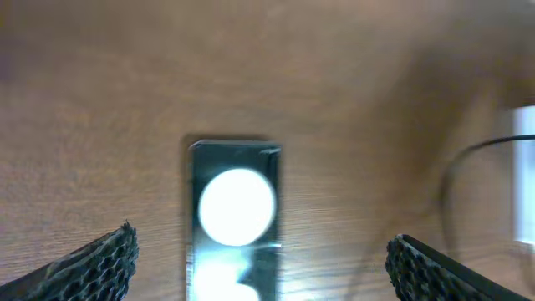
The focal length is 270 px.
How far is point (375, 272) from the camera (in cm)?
26.9
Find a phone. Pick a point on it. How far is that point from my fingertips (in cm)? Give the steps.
Where the fingertips would meet: at (265, 247), depth ≈ 9.5 cm
Phone: at (232, 250), depth ≈ 19.7 cm
Ahead = object depth - fingertip depth = 19.7 - 9.5 = 10.2 cm
Right of the fingertips ≈ -2.4 cm
Down from the fingertips ≈ 3.8 cm
Straight-line distance = sqrt(ahead^2 + right^2 + down^2) = sqrt(10.2^2 + (-2.4)^2 + 3.8^2) = 11.1 cm
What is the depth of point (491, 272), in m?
0.365
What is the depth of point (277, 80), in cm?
22.5
